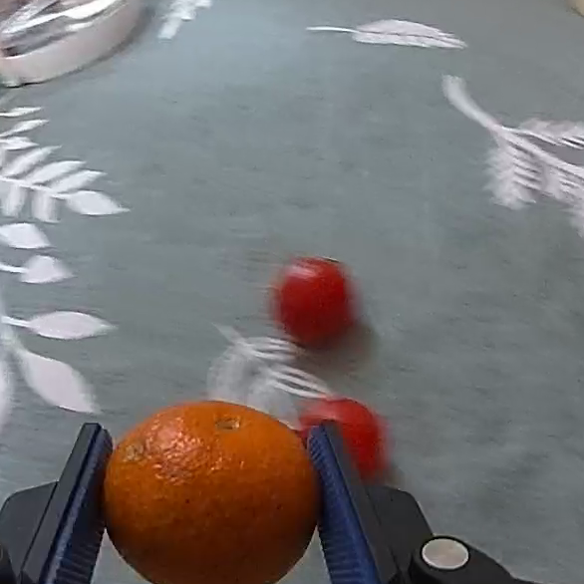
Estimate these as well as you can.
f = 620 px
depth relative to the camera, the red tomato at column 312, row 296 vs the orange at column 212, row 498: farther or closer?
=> farther
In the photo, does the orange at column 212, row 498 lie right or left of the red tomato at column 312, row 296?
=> left
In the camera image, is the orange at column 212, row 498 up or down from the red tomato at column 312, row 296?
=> down
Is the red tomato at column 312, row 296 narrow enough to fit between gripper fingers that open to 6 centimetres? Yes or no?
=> yes
